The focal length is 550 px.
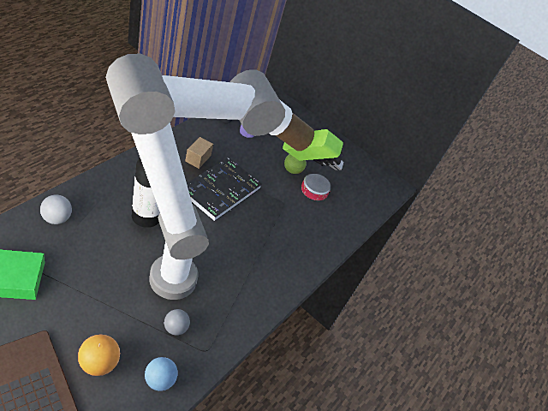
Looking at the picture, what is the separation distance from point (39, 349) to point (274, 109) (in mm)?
685

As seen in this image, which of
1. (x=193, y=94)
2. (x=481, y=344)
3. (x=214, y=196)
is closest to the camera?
(x=193, y=94)

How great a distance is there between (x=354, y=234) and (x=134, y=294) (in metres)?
0.646

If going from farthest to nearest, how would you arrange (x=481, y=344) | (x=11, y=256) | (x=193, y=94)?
1. (x=481, y=344)
2. (x=11, y=256)
3. (x=193, y=94)

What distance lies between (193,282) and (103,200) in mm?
349

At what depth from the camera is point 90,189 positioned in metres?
1.446

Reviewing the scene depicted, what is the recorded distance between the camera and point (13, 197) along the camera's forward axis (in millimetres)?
2496

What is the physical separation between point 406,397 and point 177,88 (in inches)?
74.91

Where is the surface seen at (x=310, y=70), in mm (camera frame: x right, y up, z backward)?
(121, 450, -1828)

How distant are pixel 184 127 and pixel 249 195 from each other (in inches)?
12.77

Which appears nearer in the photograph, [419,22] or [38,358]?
[38,358]

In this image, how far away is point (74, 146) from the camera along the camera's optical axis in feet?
9.157

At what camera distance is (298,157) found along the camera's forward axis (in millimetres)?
1199

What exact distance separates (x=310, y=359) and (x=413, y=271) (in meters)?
0.796

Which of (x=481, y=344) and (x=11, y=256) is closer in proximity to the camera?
(x=11, y=256)

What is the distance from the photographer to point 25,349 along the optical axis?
111.9 centimetres

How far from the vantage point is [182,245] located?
114.2 centimetres

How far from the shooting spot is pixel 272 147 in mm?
1737

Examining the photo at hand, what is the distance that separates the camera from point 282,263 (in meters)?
1.445

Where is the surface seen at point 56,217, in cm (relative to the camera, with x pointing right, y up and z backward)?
(-51.9, -3.0, -130.6)

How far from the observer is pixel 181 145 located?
1639 mm

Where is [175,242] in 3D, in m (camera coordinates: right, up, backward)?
(-0.203, -0.077, -1.127)

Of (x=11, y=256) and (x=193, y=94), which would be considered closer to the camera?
(x=193, y=94)
